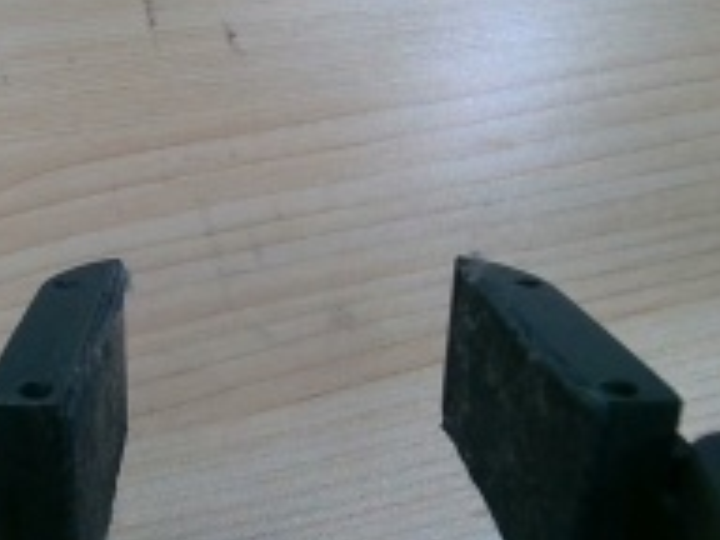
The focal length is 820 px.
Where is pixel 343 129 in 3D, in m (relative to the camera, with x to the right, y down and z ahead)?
(-0.005, -0.035, 0.208)

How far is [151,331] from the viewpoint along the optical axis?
0.160m

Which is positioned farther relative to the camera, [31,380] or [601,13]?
[601,13]

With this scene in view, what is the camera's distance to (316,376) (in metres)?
0.159

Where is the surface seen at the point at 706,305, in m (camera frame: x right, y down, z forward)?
(0.070, 0.007, 0.184)

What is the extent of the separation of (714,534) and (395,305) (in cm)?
10.8

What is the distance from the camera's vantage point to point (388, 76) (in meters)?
0.225

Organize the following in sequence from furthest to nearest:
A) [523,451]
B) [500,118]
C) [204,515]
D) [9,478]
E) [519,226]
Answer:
1. [500,118]
2. [519,226]
3. [204,515]
4. [523,451]
5. [9,478]

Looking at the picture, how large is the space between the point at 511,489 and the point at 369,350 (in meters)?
0.075

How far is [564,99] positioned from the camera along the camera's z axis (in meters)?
0.226

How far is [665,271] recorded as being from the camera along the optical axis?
18.9 cm

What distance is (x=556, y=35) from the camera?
0.246m

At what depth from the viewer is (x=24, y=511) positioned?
6.9cm

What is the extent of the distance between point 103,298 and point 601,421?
5.3 cm

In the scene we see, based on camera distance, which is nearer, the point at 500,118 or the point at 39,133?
the point at 39,133

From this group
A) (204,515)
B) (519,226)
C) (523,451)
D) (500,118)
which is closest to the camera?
(523,451)

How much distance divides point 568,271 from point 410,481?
6.4 centimetres

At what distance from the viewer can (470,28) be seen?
244 millimetres

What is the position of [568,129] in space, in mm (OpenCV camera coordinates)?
(51, -35, 219)

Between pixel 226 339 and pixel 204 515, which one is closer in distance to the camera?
pixel 204 515

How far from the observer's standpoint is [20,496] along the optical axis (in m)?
0.068

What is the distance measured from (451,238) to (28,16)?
139 mm

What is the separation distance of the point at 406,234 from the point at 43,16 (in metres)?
0.128
